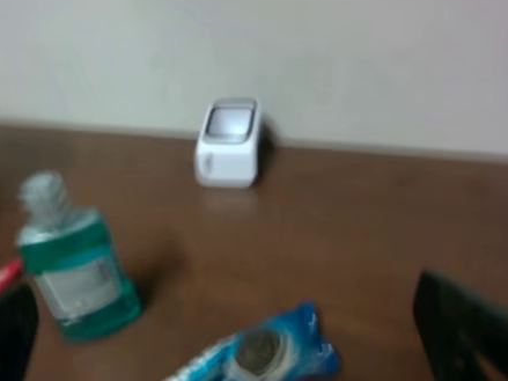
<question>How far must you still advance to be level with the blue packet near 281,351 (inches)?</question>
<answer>5.5</answer>
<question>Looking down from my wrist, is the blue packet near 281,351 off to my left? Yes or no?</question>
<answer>No</answer>
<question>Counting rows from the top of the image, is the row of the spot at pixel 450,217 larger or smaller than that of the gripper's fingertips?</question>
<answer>Smaller</answer>
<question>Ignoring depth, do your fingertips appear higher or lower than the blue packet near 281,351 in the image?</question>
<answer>Higher</answer>
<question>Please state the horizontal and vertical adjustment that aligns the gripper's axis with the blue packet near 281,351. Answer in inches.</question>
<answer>2.0 right, 7.2 down</answer>
